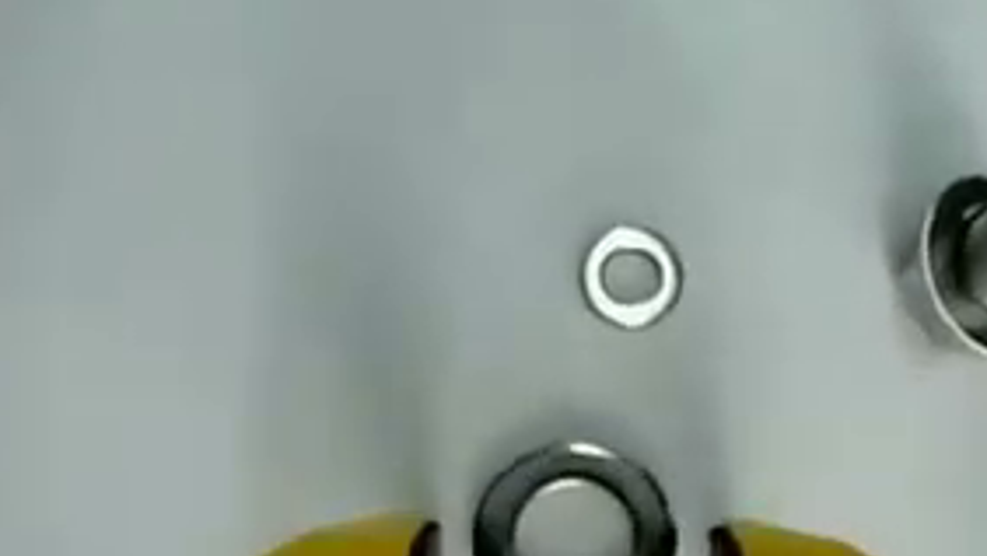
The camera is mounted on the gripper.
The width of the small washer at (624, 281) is 19 millimetres.
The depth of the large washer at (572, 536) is 121 millimetres.
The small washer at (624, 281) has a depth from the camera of 136 millimetres.
